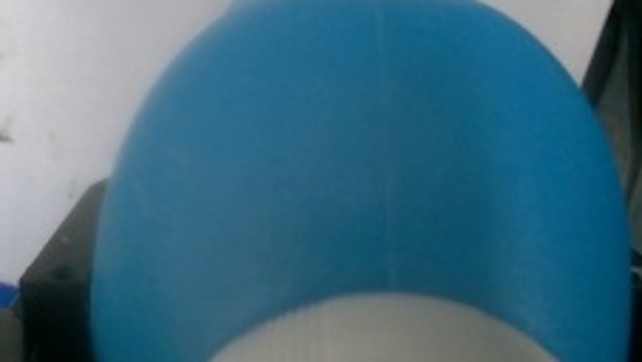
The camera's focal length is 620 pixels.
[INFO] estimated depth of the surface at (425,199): 69 mm
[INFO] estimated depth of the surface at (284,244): 67 mm
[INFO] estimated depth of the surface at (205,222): 69 mm
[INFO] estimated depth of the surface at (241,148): 70 mm
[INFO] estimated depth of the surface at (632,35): 419 mm
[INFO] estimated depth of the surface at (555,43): 276 mm
